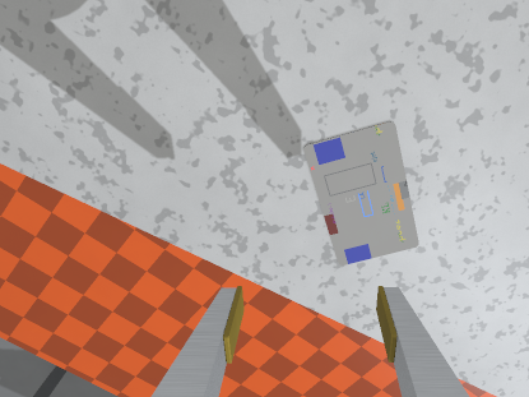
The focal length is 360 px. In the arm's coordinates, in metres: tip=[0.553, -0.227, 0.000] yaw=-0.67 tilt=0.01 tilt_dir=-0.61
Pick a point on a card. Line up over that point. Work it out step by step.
Card: pixel (363, 193)
Where the gripper would land: (308, 228)
Gap right in the picture ≈ 0.033 m
Gap up in the picture ≈ 0.025 m
Picture right, in the arm's axes = (cos(yaw), sin(yaw)) = (cos(-0.67), sin(-0.67)) = (0.784, -0.621)
Picture up, in the arm's axes = (-sin(yaw), cos(yaw)) = (0.621, 0.784)
Move = gap right · picture right + gap up · picture up = 0.033 · (0.784, -0.621) + 0.025 · (0.621, 0.784) = (0.041, -0.001) m
Target = tip + move = (0.553, -0.227) + (0.041, -0.001) = (0.594, -0.228) m
Distance to move = √(0.041² + (-0.001)²) = 0.041 m
Already lined up (within 0.02 m)? 0.041 ≥ 0.02, so no
